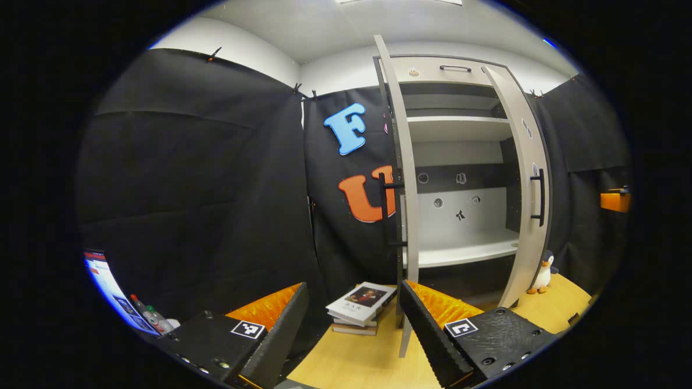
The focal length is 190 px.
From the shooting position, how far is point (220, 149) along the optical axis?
1.838 feet

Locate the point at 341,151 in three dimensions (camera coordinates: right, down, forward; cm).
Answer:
(-2.9, -27.7, 102.7)

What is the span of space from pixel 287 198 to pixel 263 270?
0.407 metres

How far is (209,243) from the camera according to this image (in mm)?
508

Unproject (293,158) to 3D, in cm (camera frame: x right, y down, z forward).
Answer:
(-27.1, -21.4, 92.6)

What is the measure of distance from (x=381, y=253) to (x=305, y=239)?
427 mm

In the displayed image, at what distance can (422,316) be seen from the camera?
85mm

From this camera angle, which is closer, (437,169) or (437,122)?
(437,122)

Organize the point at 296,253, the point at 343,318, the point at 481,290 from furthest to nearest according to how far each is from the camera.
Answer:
the point at 296,253 → the point at 343,318 → the point at 481,290

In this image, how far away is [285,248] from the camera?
0.835 m

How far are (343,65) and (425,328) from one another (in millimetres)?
1902

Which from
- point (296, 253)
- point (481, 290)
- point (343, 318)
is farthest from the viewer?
point (296, 253)

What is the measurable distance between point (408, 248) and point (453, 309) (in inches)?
5.59

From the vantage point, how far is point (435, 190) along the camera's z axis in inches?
26.28

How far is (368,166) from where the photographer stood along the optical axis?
99.2 centimetres

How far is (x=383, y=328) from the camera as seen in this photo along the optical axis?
20.04 inches

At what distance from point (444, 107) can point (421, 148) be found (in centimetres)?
23.3

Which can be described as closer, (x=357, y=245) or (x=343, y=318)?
(x=343, y=318)

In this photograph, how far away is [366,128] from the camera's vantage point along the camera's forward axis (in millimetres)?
987

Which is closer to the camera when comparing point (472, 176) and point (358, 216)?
point (472, 176)

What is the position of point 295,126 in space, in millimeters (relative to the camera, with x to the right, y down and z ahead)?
(-278, -424, 934)

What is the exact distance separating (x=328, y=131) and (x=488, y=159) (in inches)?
33.77

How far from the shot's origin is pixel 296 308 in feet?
0.350
